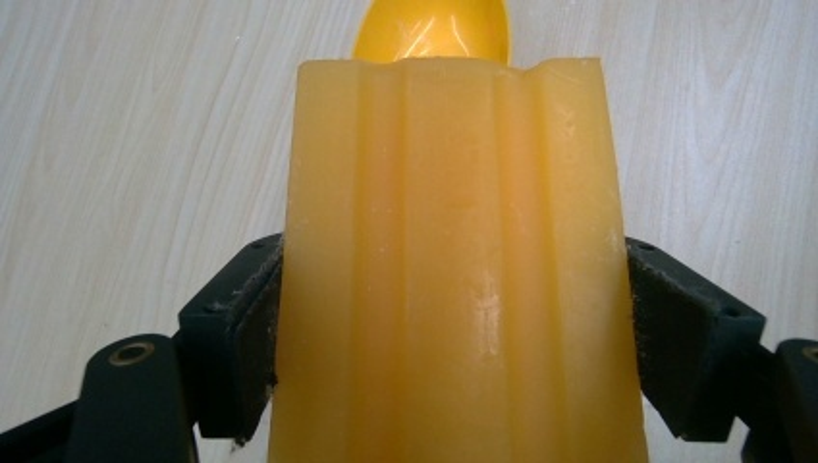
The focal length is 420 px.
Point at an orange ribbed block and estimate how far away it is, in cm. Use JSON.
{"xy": [456, 361], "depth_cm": 7.5}
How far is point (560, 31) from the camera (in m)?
0.25
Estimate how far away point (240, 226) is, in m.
0.27
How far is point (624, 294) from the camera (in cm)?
7.9
